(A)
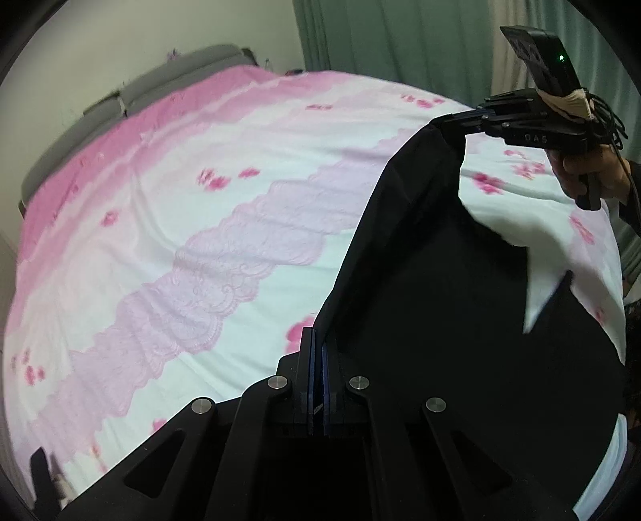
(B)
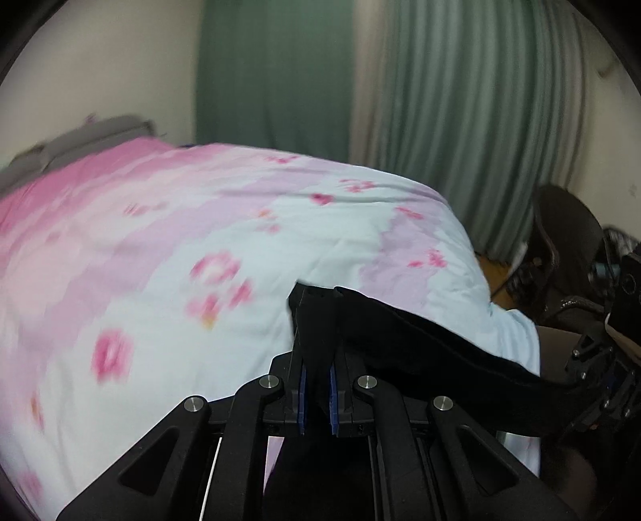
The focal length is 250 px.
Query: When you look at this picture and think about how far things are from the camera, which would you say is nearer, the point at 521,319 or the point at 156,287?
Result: The point at 156,287.
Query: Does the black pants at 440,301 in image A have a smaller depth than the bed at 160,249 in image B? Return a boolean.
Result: True
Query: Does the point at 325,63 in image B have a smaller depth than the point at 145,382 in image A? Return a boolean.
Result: False
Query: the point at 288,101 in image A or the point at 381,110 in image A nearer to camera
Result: The point at 381,110 in image A.
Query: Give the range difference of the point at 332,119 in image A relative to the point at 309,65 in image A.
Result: -115.6 cm.
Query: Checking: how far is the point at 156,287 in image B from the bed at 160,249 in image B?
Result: 8.5 cm.
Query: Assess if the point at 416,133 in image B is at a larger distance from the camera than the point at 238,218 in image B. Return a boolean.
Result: True
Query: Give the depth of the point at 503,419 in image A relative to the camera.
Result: 14.3 cm.
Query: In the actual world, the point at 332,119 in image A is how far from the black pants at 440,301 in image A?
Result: 43.8 cm.
